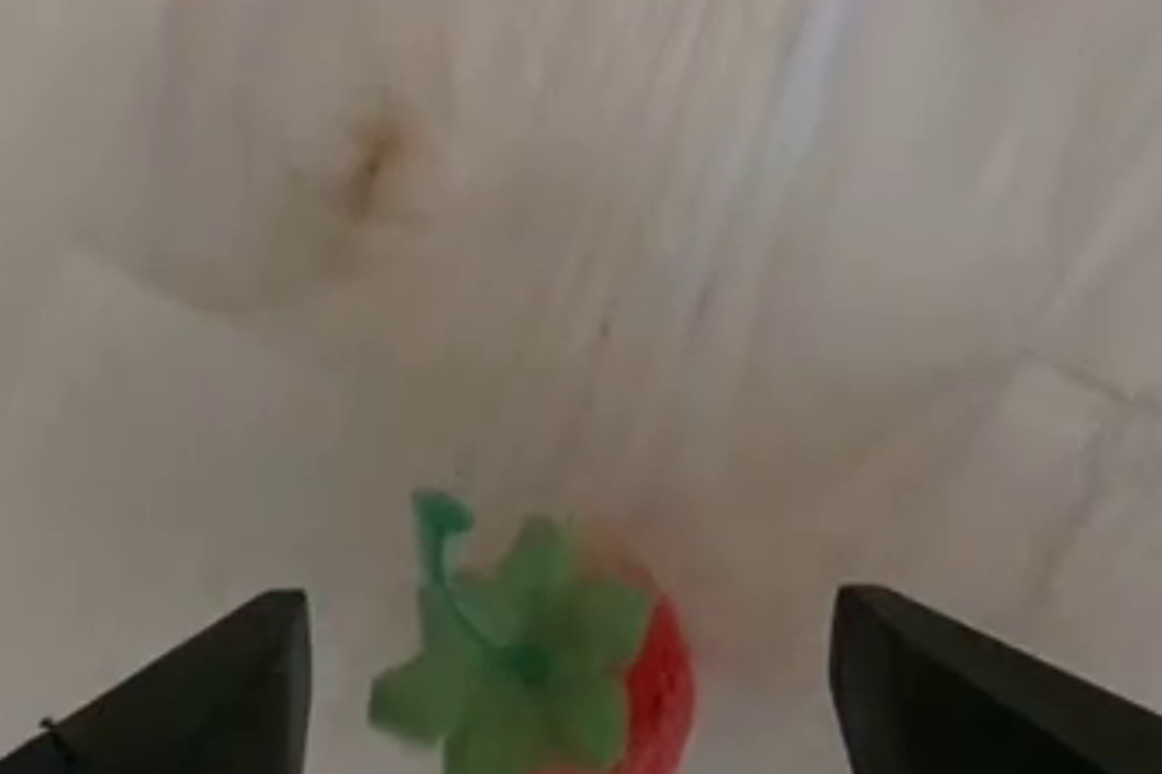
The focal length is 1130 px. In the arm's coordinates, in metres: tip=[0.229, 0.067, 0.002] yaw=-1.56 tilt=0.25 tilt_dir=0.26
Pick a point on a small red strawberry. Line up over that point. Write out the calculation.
Small red strawberry: at (544, 684)
Going straight down, the gripper lands at: (567, 614)
Offset right in the picture ~ -0.002 m
Offset up in the picture ~ -0.007 m
Picture right, in the arm's axes = (cos(yaw), sin(yaw)) = (cos(-1.56), sin(-1.56)) = (0.011, -1.000)
Picture up, in the arm's axes = (-sin(yaw), cos(yaw)) = (1.000, 0.011)
Move = offset right * picture right + offset up * picture up = -0.002 * (0.011, -1.000) + (-0.007) * (1.000, 0.011) = (-0.007, 0.002) m
Goal = tip + move = (0.229, 0.067) + (-0.007, 0.002) = (0.222, 0.069) m
Distance to move = sqrt((-0.007)**2 + 0.002**2) = 0.007 m
Already lined up (within 0.02 m)? 0.007 < 0.02, so yes
